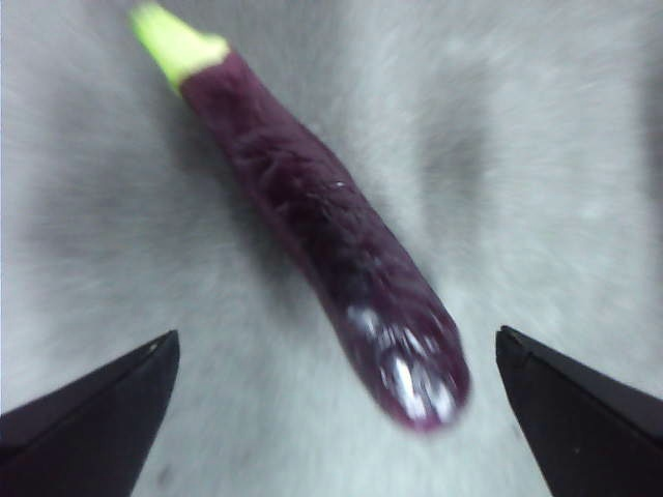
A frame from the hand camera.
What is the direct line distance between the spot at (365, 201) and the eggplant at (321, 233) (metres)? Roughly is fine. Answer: Around 0.03 metres.
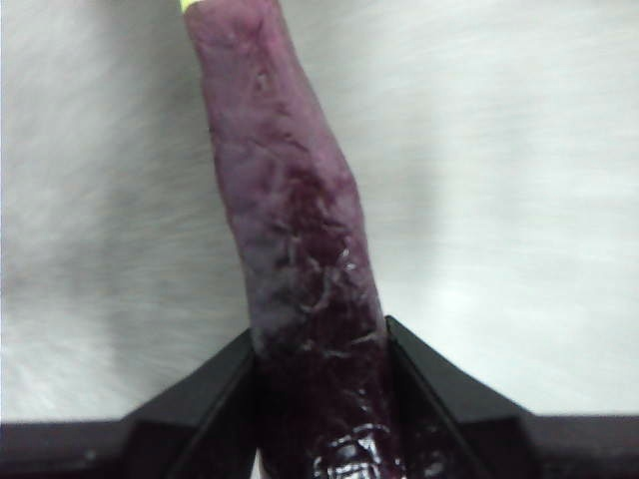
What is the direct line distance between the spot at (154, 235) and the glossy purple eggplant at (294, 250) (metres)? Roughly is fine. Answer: Around 0.07 metres.
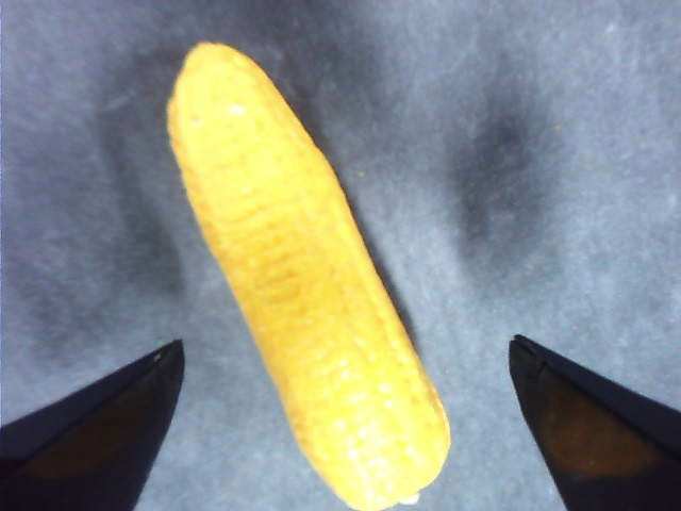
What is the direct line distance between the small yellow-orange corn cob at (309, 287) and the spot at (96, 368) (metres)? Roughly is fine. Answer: Around 0.08 metres.
